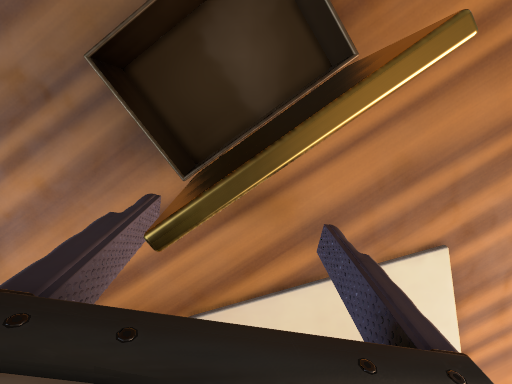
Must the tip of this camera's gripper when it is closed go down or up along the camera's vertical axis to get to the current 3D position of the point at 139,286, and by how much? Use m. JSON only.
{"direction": "down", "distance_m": 0.060}

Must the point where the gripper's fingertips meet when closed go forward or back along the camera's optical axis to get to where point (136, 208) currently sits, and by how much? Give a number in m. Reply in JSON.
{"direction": "back", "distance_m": 0.042}

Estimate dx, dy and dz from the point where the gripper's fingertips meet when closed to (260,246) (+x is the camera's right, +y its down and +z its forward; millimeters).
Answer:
(14, 23, 32)

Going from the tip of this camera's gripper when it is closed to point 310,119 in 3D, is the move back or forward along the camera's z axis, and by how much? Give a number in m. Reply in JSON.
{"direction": "back", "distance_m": 0.130}

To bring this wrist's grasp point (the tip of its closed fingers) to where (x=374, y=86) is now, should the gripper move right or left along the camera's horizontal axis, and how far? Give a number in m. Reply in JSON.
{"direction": "right", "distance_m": 0.042}

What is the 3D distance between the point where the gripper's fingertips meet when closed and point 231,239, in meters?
0.036

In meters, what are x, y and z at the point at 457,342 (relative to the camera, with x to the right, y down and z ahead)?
(0.194, 0.145, 0.266)

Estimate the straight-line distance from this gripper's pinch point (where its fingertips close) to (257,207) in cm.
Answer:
2.8

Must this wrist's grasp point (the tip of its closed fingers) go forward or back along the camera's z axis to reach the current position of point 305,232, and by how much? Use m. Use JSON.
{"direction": "forward", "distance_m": 0.030}

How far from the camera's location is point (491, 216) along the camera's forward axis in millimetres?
237

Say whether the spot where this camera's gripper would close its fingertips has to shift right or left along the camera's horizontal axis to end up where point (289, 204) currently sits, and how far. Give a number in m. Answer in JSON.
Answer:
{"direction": "right", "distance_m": 0.038}

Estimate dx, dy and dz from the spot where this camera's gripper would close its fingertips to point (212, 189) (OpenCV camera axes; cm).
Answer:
(-0.2, -2.5, -12.6)

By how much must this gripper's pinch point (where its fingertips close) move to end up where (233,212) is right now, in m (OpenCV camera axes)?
(-0.008, -0.007, 0.023)

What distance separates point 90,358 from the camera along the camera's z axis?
0.056 meters

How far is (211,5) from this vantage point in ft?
0.612

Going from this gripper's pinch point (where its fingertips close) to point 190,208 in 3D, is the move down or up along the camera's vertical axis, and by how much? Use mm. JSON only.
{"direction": "up", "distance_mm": 19}

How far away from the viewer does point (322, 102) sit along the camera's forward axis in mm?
86

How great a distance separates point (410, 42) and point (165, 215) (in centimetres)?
8.9

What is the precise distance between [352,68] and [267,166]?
73mm

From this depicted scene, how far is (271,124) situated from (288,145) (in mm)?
61
